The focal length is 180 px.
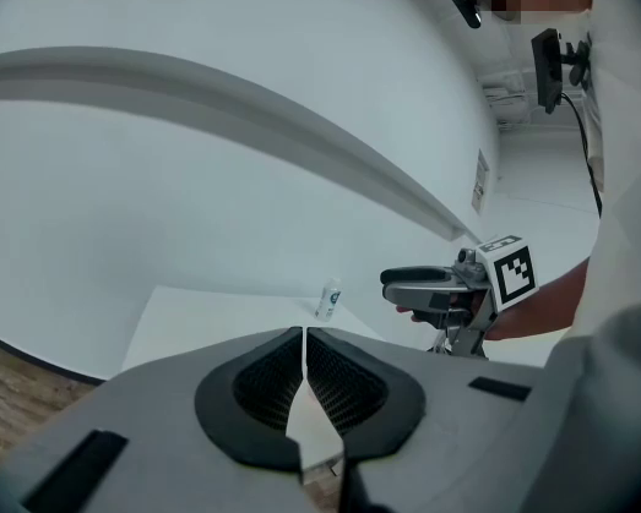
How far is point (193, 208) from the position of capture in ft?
1.834

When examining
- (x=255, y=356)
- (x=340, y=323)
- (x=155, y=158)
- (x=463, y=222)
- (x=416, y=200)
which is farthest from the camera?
(x=463, y=222)

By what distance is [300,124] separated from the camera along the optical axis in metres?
0.629

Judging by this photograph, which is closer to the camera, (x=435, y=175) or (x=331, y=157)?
(x=331, y=157)

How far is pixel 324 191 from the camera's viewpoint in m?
0.805

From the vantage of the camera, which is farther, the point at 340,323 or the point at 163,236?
the point at 340,323

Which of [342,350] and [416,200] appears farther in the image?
[416,200]

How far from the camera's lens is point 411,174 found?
2.780ft

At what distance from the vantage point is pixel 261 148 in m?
0.615

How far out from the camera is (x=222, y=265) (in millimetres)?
673

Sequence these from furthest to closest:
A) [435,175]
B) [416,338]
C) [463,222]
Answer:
[416,338] → [463,222] → [435,175]

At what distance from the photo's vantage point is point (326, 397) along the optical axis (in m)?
0.094

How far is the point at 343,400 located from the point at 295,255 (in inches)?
29.95

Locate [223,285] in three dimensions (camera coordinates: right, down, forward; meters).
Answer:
(-0.393, 0.127, 0.699)

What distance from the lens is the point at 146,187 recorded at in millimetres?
452

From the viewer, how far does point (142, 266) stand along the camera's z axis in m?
0.516

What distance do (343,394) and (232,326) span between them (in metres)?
0.526

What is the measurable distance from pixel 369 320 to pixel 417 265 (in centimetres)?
57.6

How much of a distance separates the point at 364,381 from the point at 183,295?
0.686 m

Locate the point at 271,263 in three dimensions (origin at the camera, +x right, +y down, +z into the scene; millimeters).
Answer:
(-210, 34, 779)

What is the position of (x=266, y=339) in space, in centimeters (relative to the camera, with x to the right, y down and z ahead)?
(-2.8, 4.6, 9.4)

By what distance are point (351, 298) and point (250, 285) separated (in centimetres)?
60.3

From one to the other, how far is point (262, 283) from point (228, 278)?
0.150m
